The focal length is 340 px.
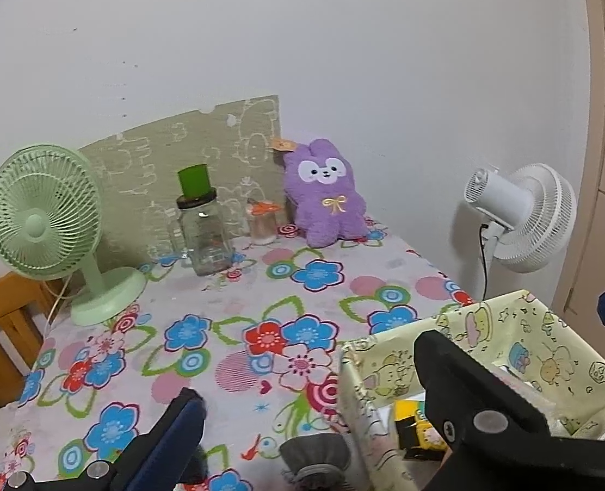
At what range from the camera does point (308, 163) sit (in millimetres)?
635

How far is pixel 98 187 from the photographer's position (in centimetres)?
43.4

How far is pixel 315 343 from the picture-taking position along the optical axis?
1.285ft

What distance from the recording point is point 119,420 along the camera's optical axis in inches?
12.30

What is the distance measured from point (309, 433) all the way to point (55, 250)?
0.440m

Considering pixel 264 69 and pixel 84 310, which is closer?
pixel 84 310

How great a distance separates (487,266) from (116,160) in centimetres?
88.4

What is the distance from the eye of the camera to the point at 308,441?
238 millimetres

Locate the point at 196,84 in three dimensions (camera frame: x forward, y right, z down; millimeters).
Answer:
(582, -212, -322)

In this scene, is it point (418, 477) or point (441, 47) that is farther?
point (441, 47)

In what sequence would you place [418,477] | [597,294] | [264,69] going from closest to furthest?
[418,477] < [264,69] < [597,294]

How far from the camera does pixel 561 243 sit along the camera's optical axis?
584mm

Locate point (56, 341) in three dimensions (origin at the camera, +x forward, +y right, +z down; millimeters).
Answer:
(474, -456, 146)

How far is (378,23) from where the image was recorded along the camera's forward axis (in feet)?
2.007

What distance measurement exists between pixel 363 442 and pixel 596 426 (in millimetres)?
168

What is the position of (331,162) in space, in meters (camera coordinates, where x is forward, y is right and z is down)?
(0.641, 0.053, -0.163)

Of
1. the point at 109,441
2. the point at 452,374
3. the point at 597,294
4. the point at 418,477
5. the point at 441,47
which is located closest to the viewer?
the point at 452,374

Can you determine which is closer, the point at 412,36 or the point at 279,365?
the point at 279,365

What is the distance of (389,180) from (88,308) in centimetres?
69.9

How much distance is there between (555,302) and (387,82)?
1.147 metres

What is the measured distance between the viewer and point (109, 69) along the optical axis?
1.682 feet

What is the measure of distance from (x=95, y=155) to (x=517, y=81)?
3.503ft

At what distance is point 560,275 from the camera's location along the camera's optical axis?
107.7cm
